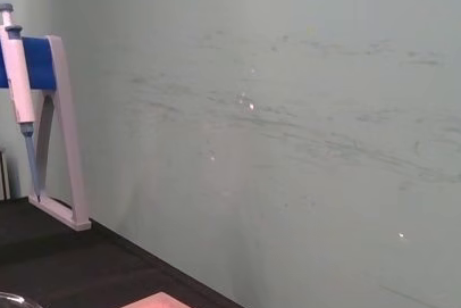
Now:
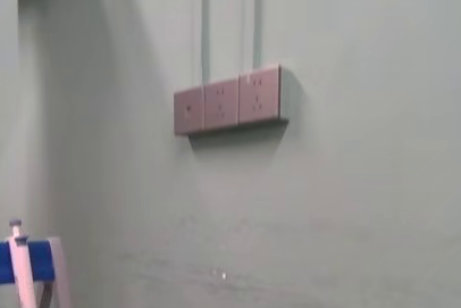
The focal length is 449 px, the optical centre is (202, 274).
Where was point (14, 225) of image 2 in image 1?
[4, 11]
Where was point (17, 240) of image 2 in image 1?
[8, 30]
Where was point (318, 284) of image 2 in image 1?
[363, 121]
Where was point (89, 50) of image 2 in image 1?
out of view
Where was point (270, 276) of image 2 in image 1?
[307, 109]
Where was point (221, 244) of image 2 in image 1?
[253, 67]
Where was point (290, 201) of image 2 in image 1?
[346, 11]
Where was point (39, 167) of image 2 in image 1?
out of view
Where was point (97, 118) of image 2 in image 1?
out of view
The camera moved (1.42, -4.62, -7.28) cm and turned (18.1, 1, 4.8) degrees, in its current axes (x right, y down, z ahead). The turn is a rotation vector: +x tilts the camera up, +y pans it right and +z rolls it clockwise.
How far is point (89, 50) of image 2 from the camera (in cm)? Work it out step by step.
In image 1: out of view, so can't triangulate
Depth: about 120.2 cm
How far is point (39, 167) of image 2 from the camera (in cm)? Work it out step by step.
In image 1: out of view, so can't triangulate
Depth: about 146.3 cm
